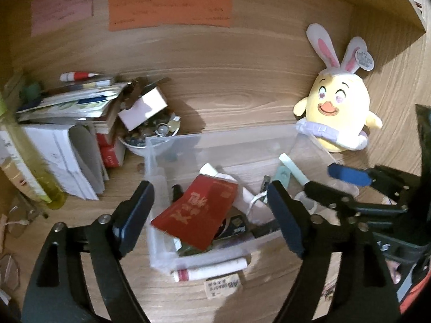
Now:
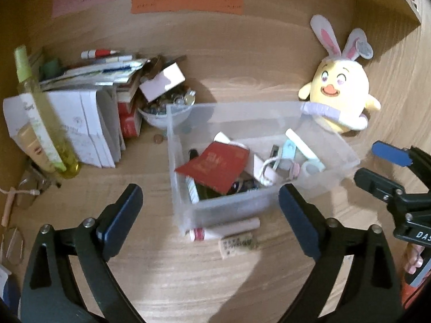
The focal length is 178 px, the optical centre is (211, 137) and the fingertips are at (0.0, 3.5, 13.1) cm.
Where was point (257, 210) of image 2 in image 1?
[244, 251]
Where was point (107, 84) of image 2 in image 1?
[80, 119]
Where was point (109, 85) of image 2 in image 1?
[82, 120]
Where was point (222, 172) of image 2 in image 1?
[206, 214]
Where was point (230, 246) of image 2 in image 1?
[215, 287]
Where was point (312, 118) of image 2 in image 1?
[308, 138]
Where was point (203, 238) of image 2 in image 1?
[187, 279]
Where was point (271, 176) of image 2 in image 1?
[261, 213]
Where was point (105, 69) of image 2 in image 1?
[80, 98]
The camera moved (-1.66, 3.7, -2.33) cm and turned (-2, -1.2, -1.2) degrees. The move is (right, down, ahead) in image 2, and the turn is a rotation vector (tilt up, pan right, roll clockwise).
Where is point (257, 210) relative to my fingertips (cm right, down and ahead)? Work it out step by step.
In image 1: (244, 251)
Lens distortion: too large to triangulate
Estimated depth ~ 19.3 cm
Right of the camera ~ 5.5 cm
Down from the camera ~ 8.7 cm
From the fingertips = (right, down, depth) - fingertips = (5.5, 8.7, 19.3) - (0.0, 3.5, 13.1) = (5.5, 5.2, 6.2) cm
If I closed now, would that point be between the fingertips? no
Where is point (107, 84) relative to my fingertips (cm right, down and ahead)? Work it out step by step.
In image 1: (80, 119)
Lens distortion: too large to triangulate
Estimated depth ~ 18.9 cm
Right of the camera ~ -13.0 cm
Down from the camera ~ -6.6 cm
From the fingertips = (right, down, depth) - fingertips = (-13.0, -6.6, 18.9) - (0.0, 3.5, 13.1) = (-13.0, -10.1, 5.8) cm
If I closed now, would that point be between the fingertips? no
